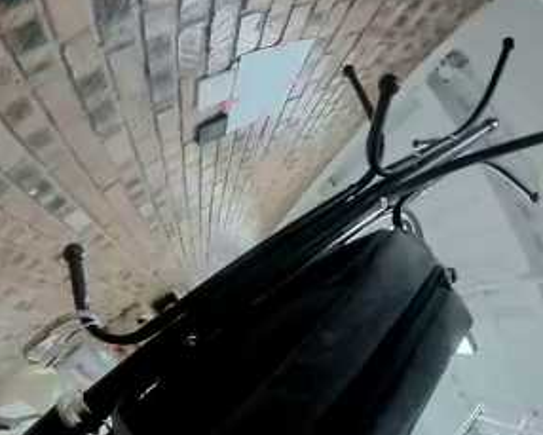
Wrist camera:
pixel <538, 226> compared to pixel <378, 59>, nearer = pixel <378, 59>
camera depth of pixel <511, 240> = 148 centimeters
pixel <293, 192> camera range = 221 centimeters
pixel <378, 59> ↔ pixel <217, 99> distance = 63 centimeters
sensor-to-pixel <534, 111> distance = 113 centimeters
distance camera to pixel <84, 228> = 77 centimeters
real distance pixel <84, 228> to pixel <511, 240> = 216 centimeters
